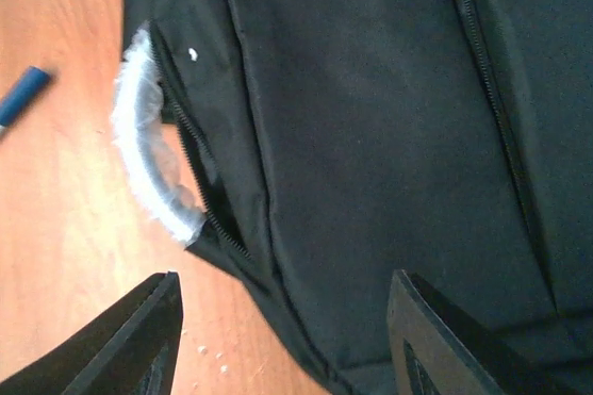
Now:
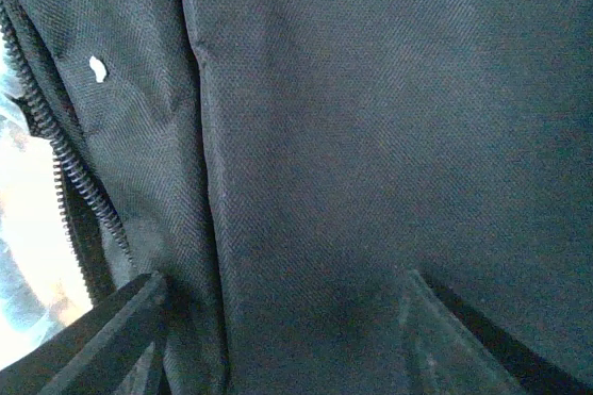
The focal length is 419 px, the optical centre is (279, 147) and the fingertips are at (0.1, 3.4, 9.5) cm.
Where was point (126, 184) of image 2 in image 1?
[207, 111]
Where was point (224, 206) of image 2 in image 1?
[259, 104]
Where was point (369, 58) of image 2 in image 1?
[329, 36]
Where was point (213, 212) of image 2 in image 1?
[253, 112]
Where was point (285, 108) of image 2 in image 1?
[286, 58]
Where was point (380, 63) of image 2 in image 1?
[334, 38]
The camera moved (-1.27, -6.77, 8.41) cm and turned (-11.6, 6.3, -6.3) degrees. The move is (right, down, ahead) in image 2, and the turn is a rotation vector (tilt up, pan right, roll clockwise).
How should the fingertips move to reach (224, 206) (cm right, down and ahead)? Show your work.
In image 1: (259, 104)
Lens distortion: small
Corrected for the turn = (259, 104) rotated by (11.6, -6.3, 6.3) degrees = (220, 10)
Parallax in y = 10 - 206 = -196 px
Pixels from centre = 10 - 147 = -137 px
Depth = (focal length * move down - pixels from centre * move ahead) / parallax = (419 * (-6.77) - (-137) * 8.41) / (-196) = (-2836.63 - (-1152.17)) / (-196) = -1684.46 / (-196) = 8.6 cm
Right of the camera = (x - centre x) * depth / focal length = (224 - 279) * 8.6 / 419 = -1.1 cm
Down from the camera = (y - centre y) * depth / focal length = (206 - 147) * 8.6 / 419 = 1.2 cm
Offset = (right, down, depth) - fingertips = (-1.1, 1.2, 8.6) - (0.1, 3.4, 9.5) = (-1.2, -2.2, -0.9) cm
Between the fingers? no
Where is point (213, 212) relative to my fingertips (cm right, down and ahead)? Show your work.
In image 1: (253, 112)
Lens distortion: small
Corrected for the turn = (253, 112) rotated by (11.6, -6.3, 6.3) degrees = (213, 17)
Parallax in y = 17 - 212 = -195 px
Pixels from centre = 17 - 147 = -130 px
Depth = (focal length * move down - pixels from centre * move ahead) / parallax = (419 * (-6.77) - (-130) * 8.41) / (-195) = (-2836.63 - (-1093.3)) / (-195) = -1743.33 / (-195) = 8.9 cm
Right of the camera = (x - centre x) * depth / focal length = (213 - 279) * 8.9 / 419 = -1.4 cm
Down from the camera = (y - centre y) * depth / focal length = (212 - 147) * 8.9 / 419 = 1.4 cm
Offset = (right, down, depth) - fingertips = (-1.4, 1.4, 8.9) - (0.1, 3.4, 9.5) = (-1.5, -2.0, -0.6) cm
Between the fingers? no
